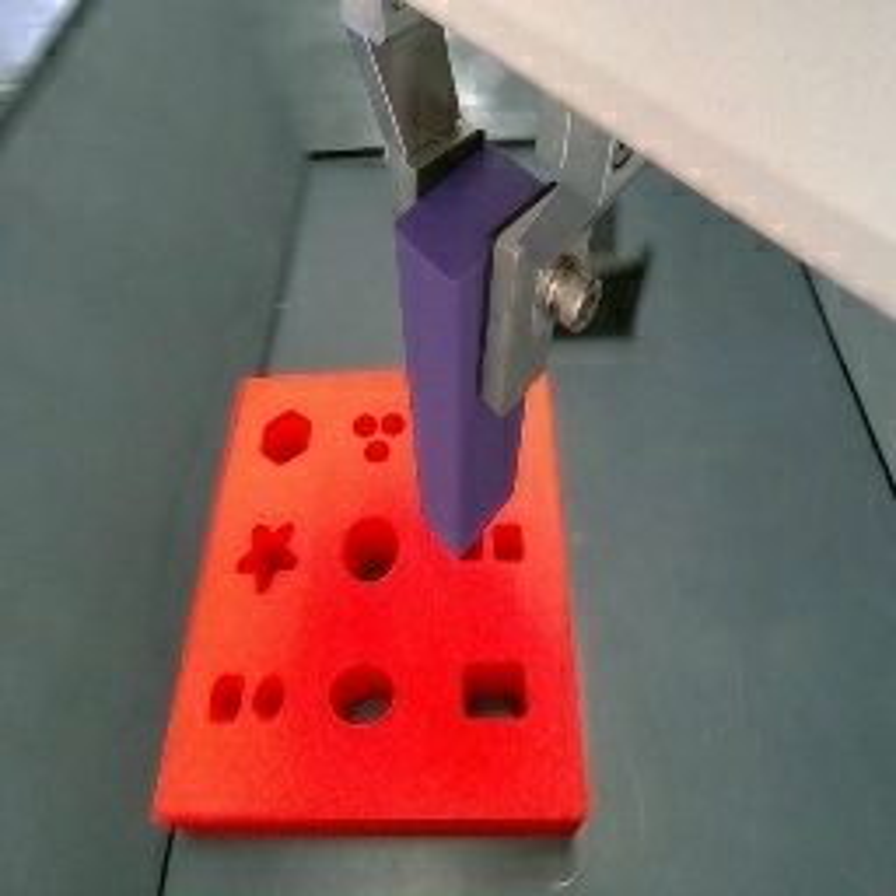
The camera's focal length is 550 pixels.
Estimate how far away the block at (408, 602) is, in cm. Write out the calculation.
Real size ≈ 22.7 cm
Edge pixels: (196, 601), (567, 604)
Apparent size = √((567 - 196)² + (604 - 601)²) = 371 px
Depth = focal length × real size / apparent size = 550 × 22.7 / 371 = 33.7 cm
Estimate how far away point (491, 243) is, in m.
0.12
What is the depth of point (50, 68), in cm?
41.4
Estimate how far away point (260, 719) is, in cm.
30.7
